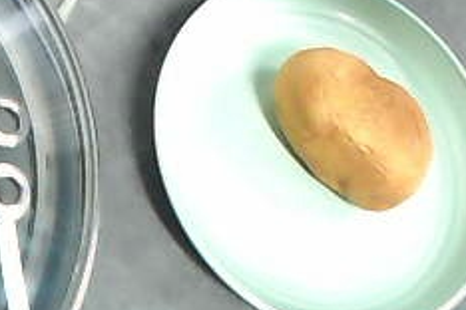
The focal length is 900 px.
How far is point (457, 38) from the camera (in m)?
0.56
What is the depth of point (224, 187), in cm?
46.5
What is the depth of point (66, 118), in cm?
29.2
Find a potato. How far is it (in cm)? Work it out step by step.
Location: (353, 124)
Edge pixels: (277, 77), (423, 177)
Apparent size = sqrt((423 - 277)^2 + (177 - 77)^2) = 177 px
True size: about 9.2 cm
Depth = focal length * true size / apparent size = 900 * 9.2 / 177 = 46.8 cm
